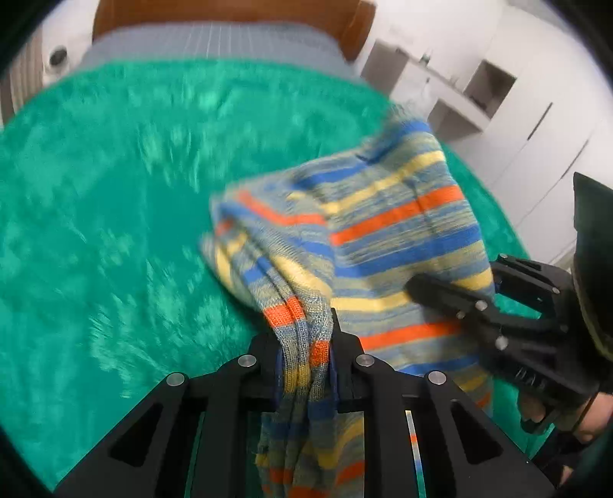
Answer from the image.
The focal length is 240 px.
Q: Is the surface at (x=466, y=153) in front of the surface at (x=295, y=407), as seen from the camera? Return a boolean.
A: False
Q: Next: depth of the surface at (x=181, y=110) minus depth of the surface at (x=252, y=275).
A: 0.190 m.
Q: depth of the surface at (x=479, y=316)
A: 0.087 m.
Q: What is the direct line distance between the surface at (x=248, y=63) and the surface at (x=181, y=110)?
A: 0.547 m.
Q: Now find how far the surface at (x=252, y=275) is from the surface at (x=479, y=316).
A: 0.118 m.
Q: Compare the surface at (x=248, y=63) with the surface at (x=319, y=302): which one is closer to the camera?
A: The surface at (x=319, y=302).
